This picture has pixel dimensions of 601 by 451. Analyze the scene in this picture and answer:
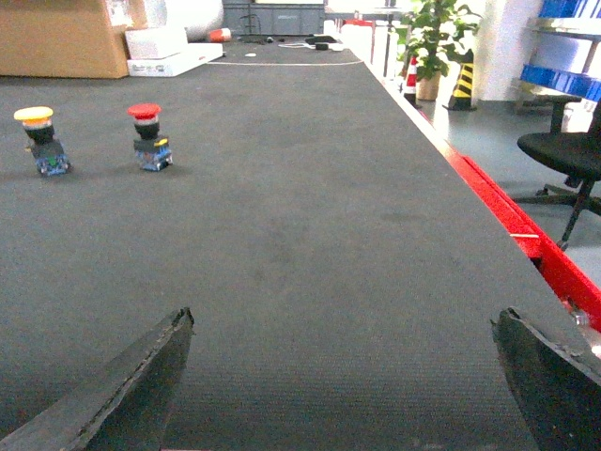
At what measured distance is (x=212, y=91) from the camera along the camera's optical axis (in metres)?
0.97

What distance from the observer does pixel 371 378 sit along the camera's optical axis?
23.9 centimetres

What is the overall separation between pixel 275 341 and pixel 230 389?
4.2 centimetres

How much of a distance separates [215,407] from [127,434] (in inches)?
6.66

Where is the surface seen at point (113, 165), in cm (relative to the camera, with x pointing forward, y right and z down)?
(50.9, -26.1, -9.2)

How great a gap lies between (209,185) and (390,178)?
9.05 inches

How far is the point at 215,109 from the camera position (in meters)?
0.81

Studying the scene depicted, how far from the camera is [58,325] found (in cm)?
26.7

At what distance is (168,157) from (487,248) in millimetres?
404

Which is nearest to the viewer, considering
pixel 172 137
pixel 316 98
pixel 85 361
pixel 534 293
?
pixel 85 361

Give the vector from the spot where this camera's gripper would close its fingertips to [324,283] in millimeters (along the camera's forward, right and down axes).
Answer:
(204, 6, 17)

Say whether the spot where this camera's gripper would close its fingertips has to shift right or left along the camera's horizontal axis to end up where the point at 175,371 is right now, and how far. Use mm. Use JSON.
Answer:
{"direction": "left", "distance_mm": 40}

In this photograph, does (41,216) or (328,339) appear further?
(41,216)

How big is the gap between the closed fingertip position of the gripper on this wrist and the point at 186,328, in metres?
0.04

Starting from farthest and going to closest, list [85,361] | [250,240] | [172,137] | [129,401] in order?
[172,137], [250,240], [85,361], [129,401]

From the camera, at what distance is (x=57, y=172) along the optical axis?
1.577ft

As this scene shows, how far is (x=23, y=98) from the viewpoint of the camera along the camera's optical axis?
87.9cm

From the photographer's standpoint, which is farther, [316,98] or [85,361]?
[316,98]

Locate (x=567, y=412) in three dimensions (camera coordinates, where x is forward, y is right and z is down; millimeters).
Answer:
(76, 53, 36)

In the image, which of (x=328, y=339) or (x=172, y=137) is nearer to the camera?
(x=328, y=339)

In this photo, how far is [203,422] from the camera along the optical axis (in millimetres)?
221

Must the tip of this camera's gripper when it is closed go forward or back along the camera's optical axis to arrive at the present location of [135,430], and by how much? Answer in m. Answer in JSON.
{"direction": "back", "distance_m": 0.027}

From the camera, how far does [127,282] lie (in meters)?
0.30

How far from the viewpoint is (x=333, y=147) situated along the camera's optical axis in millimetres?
596

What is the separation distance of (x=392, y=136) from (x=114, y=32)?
901 mm

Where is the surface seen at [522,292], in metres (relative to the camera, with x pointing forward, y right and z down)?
(0.300, 0.173, 0.047)

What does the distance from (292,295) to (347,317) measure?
0.152 ft
